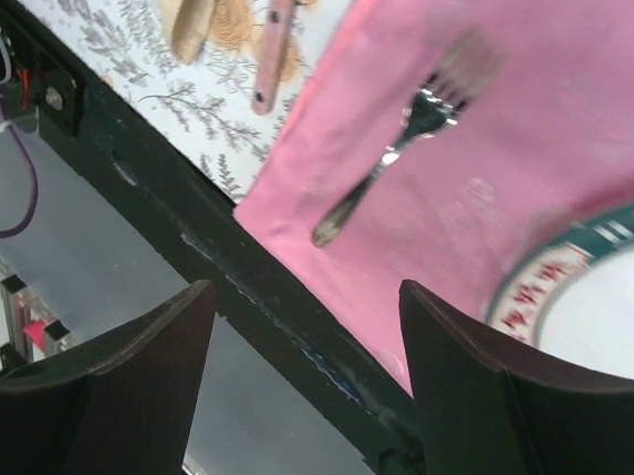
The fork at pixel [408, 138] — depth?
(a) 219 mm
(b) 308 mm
(a)
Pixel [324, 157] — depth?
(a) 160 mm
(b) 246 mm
(b)
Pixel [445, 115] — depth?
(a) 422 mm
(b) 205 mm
(b)
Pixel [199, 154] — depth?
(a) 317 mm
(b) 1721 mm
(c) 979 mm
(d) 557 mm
(a)
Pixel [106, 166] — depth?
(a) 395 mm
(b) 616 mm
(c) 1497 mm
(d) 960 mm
(a)
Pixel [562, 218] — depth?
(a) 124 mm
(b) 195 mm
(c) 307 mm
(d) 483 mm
(b)
